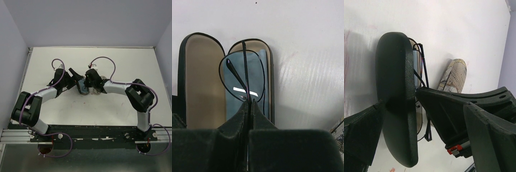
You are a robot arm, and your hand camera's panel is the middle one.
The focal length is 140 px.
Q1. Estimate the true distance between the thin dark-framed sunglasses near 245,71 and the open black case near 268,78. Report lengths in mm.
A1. 28 mm

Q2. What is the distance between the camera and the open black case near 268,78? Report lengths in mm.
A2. 162 mm

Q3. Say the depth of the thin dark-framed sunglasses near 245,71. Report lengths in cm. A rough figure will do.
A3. 16 cm

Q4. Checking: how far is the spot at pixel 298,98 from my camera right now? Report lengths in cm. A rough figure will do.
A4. 17 cm

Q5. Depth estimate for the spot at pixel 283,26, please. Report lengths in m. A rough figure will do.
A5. 0.17 m

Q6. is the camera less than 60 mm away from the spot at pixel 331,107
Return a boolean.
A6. False

